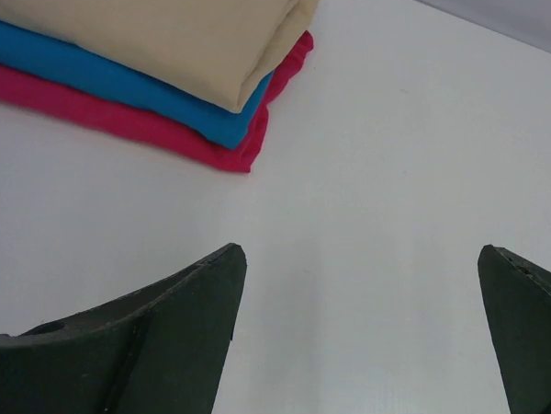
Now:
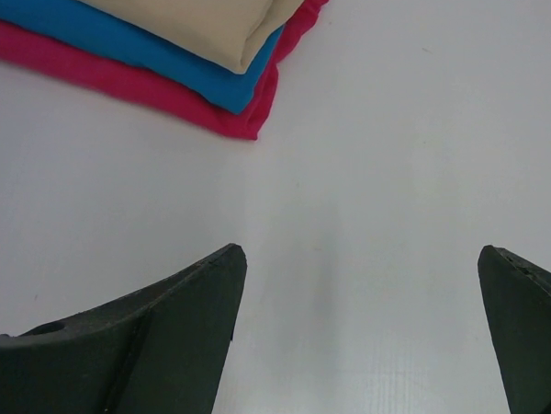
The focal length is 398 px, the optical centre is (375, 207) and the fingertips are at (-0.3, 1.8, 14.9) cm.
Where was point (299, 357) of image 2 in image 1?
[289, 374]
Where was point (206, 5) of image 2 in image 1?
[207, 55]
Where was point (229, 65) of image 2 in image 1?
[226, 106]
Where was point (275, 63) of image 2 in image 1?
[266, 103]
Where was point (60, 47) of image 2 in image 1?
[72, 93]
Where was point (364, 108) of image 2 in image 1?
[347, 142]
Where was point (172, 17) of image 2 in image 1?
[177, 66]
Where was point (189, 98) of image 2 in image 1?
[189, 136]
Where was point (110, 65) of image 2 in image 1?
[118, 109]
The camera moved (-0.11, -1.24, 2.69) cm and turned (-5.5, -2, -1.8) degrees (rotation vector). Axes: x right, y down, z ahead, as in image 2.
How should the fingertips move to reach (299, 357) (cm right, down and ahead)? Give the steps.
In image 1: (289, 374)
Lens distortion: small
Without the rotation = (289, 374) rotated by (5.5, 2, 1.8) degrees = (302, 327)
Shift in y = 327 - 357 = -30 px
Pixels from centre = 327 - 207 = 120 px
Depth = (focal length * move down - pixels from centre * move ahead) / shift = (398 * (-1.24) - 120 * 2.69) / (-30) = (-493.52 - 322.8) / (-30) = -816.32 / (-30) = 27.2 cm
Right of the camera = (x - centre x) * depth / focal length = (299 - 375) * 27.2 / 398 = -5.2 cm
Down from the camera = (y - centre y) * depth / focal length = (357 - 207) * 27.2 / 398 = 10.3 cm
From the fingertips = (right, down, depth) - fingertips = (-5.2, 10.3, 27.2) - (-0.3, 1.8, 14.9) = (-4.9, 8.5, 12.3) cm
Between the fingers? no
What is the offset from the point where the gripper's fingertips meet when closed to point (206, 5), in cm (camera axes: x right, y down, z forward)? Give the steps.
In image 1: (207, 55)
Lens distortion: small
Without the rotation = (207, 55) rotated by (5.5, 2, 1.8) degrees = (222, 7)
Shift in x = 222 - 206 = 16 px
Pixels from centre = 222 - 375 = -153 px
Depth = (focal length * move right - pixels from centre * move ahead) / shift = (398 * (-0.11) - (-153) * 2.69) / 16 = (-43.78 - (-411.57)) / 16 = 367.79 / 16 = 23.0 cm
Right of the camera ≈ -9.9 cm
Down from the camera ≈ -11.8 cm
From the fingertips = (right, down, depth) - fingertips = (-9.9, -11.8, 23.0) - (-0.3, 1.8, 14.9) = (-9.6, -13.6, 8.1) cm
Between the fingers? no
